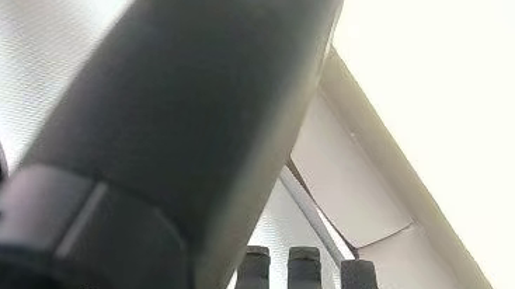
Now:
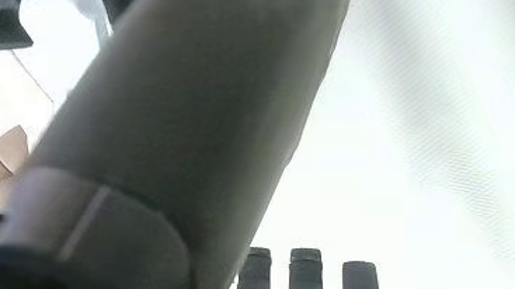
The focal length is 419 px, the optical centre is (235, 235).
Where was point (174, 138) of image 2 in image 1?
on the gripper
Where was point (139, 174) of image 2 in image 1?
on the gripper
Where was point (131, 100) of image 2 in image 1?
on the gripper
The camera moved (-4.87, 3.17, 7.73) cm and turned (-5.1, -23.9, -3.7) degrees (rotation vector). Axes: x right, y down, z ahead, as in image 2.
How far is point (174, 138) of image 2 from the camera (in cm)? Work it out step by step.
Match in image 1: it moves with the camera, so can't triangulate
Estimated depth: about 5.6 cm
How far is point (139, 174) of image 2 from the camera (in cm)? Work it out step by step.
Match in image 1: it moves with the camera, so can't triangulate
Estimated depth: about 5.3 cm
